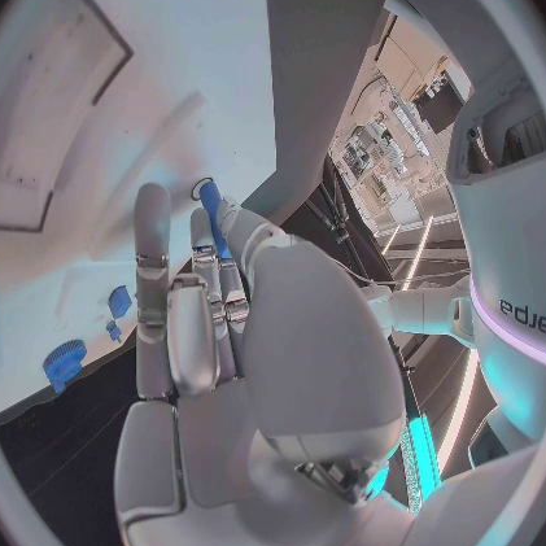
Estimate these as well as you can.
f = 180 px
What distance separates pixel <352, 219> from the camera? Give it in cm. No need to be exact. 142 cm
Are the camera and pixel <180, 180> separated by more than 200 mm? No
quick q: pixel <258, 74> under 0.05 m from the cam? No
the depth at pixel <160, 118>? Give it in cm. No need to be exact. 6 cm
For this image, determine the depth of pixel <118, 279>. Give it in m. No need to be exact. 0.12 m
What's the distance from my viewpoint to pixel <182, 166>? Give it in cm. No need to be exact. 10 cm
